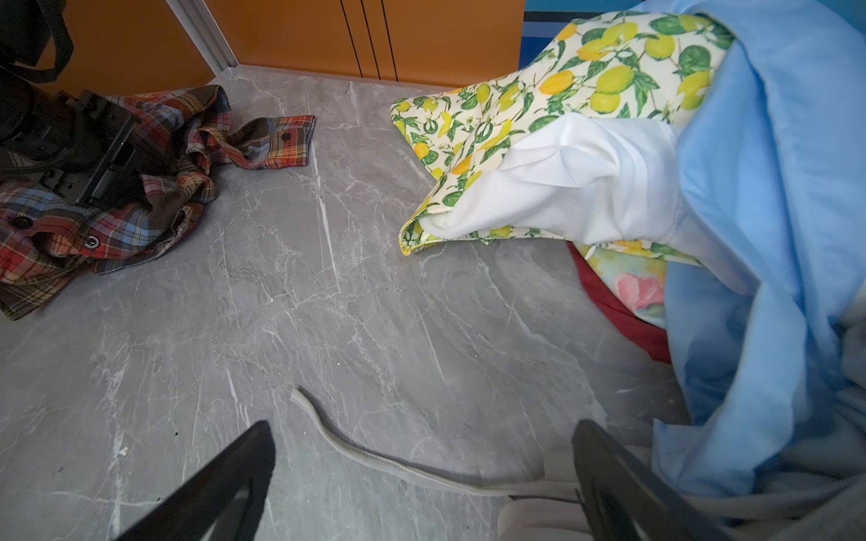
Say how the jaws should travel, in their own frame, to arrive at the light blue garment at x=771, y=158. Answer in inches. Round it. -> 8 right / 2 up / 5 forward
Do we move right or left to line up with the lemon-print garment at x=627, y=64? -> right
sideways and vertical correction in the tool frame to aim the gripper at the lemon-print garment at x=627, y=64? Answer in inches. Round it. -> 6 right / 4 up
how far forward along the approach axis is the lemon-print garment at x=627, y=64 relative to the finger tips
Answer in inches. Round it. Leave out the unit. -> 7
